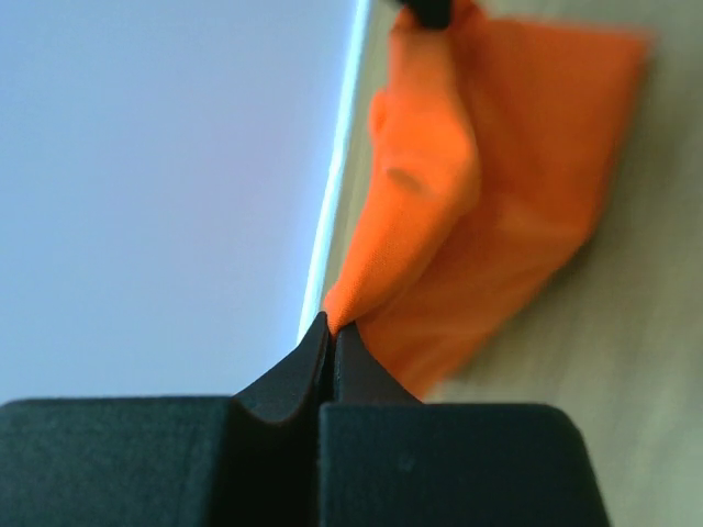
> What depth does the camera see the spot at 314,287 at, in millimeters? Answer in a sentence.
The camera sees the spot at 314,287 at a depth of 544 millimeters.
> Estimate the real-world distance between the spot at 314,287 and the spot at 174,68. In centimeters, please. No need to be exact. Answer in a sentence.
Measured in 3D, the distance from the spot at 314,287 to the spot at 174,68 is 29 centimeters.
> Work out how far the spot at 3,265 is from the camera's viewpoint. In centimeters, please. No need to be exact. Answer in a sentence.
From the viewpoint of this photo, the spot at 3,265 is 40 centimeters away.
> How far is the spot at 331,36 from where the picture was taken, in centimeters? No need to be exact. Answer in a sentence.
From the viewpoint of this photo, the spot at 331,36 is 51 centimeters away.
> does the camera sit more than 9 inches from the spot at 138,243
Yes
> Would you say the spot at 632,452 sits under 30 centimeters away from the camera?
Yes
